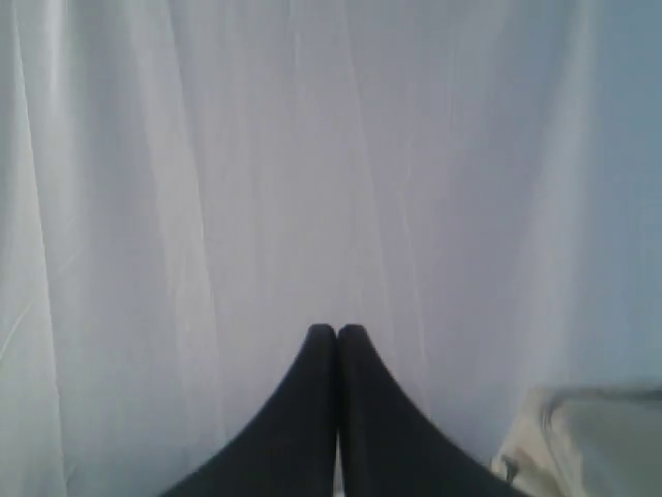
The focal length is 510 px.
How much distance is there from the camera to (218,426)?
716 mm

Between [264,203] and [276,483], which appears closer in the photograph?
[276,483]

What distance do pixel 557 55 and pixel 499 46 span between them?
67 millimetres

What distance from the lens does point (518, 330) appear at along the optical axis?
25.14 inches

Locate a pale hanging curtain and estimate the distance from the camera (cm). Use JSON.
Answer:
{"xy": [260, 155], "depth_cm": 65.4}

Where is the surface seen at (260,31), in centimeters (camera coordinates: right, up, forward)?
(-8.6, 24.0, 63.4)

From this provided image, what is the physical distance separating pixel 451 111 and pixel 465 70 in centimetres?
5.0

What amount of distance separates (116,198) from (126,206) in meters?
0.018

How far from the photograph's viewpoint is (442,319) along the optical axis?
64.3 cm

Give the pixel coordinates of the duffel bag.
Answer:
[584,440]

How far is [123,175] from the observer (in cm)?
69.1

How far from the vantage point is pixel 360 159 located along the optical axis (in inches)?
25.10

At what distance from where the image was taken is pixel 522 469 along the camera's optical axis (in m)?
0.426

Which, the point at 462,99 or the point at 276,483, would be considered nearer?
the point at 276,483

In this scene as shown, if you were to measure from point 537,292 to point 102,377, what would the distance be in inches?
23.82

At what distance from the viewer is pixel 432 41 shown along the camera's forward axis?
61.3 cm

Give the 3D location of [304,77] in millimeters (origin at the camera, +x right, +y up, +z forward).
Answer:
(-31, 185, 634)

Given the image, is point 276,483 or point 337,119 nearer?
point 276,483

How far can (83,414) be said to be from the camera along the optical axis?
0.750 meters
